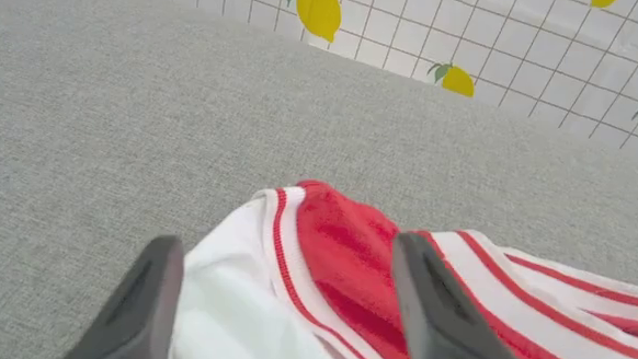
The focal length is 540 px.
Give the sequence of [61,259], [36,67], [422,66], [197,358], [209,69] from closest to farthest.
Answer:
[197,358], [61,259], [36,67], [209,69], [422,66]

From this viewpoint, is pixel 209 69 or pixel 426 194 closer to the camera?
pixel 426 194

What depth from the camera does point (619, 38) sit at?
0.809 metres

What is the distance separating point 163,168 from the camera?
242 mm

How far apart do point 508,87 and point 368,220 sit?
75.3 centimetres

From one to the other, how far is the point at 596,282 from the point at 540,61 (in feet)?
2.327

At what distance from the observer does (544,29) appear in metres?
0.830

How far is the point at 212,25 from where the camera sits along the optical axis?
393 millimetres

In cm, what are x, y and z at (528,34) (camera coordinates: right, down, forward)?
(31.0, -21.5, 83.9)

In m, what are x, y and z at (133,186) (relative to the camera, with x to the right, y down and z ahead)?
(-0.081, 0.003, 0.228)

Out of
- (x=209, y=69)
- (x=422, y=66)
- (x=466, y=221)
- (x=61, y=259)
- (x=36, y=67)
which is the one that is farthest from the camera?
(x=422, y=66)

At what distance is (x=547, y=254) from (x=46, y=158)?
0.233 meters

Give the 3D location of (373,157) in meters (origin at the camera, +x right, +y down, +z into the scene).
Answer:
(0.028, -0.012, 0.287)

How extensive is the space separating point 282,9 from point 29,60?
2.191ft

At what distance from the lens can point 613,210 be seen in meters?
0.306

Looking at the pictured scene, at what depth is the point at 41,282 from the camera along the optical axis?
179 millimetres

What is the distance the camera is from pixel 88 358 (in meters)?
0.075

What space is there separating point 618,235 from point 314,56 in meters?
0.225

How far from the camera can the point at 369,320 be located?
180mm

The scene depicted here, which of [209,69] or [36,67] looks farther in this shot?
[209,69]

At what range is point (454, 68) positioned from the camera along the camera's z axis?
894 mm

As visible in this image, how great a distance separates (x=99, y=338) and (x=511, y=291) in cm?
15.8

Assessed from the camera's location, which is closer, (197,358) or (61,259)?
(197,358)
